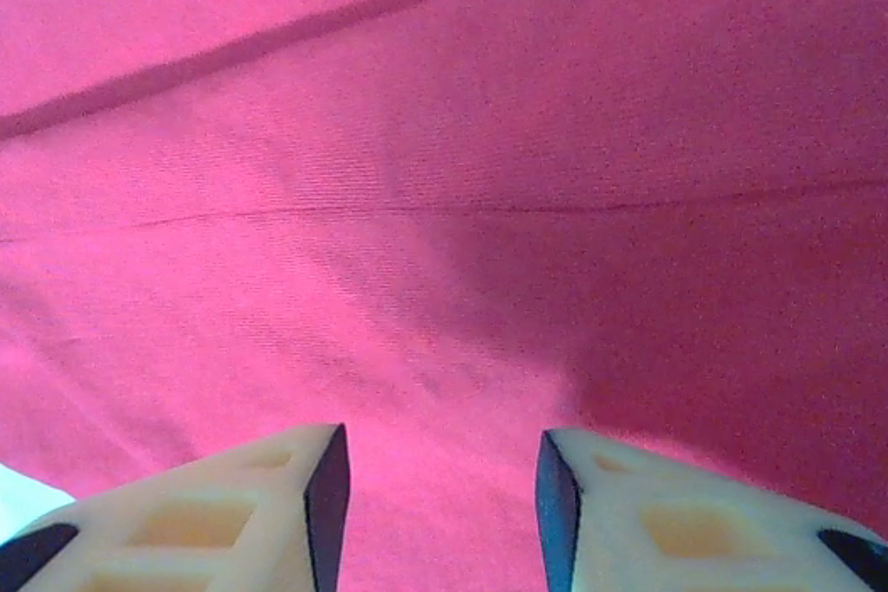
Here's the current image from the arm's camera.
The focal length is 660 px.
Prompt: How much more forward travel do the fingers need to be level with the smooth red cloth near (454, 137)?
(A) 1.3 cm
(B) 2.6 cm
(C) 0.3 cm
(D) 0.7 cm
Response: (B)

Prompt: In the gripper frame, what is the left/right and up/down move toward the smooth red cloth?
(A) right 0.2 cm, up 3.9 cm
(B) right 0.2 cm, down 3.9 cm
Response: (A)

